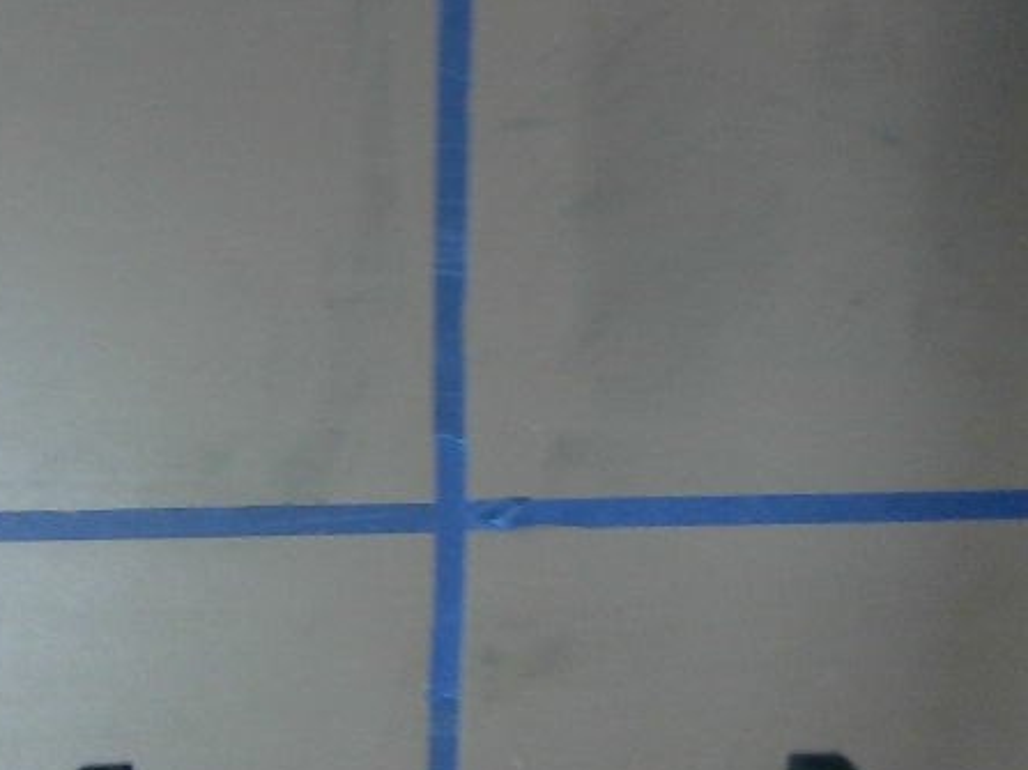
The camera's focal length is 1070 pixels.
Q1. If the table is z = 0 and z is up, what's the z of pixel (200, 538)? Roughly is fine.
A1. 0 inches

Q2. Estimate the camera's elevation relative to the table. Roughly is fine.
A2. 13 inches

